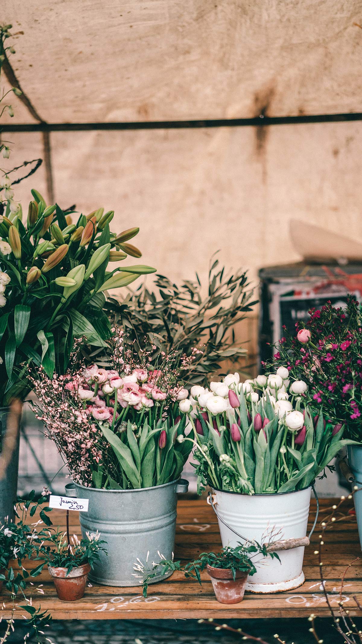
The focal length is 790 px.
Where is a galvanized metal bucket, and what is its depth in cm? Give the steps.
Location: (130, 527)
Edges: (91, 580), (180, 478)
Apparent size = √((180 − 91)² + (580 − 478)²) = 135 px
Real size ≈ 35.4 cm
Depth = focal length × real size / apparent size = 790 × 35.4 / 135 = 207.2 cm
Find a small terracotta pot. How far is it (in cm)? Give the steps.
Location: (69, 581)
Edges: (55, 585), (86, 578)
Apparent size = √((86 − 55)² + (585 − 578)²) = 32 px
Real size ≈ 8.2 cm
Depth = focal length × real size / apparent size = 790 × 8.2 / 32 = 202.4 cm
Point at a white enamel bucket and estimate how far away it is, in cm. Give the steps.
Location: (268, 529)
Edges: (233, 492), (301, 583)
Apparent size = √((301 − 233)² + (583 − 492)²) = 114 px
Real size ≈ 29.1 cm
Depth = focal length × real size / apparent size = 790 × 29.1 / 114 = 201.7 cm
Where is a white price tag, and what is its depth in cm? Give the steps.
Location: (69, 503)
Edges: (49, 500), (87, 505)
Apparent size = √((87 − 49)² + (505 − 500)²) = 38 px
Real size ≈ 10.0 cm
Depth = focal length × real size / apparent size = 790 × 10.0 / 38 = 207.9 cm
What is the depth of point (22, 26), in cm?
261.6
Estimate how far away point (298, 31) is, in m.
2.755
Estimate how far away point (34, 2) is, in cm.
248.0
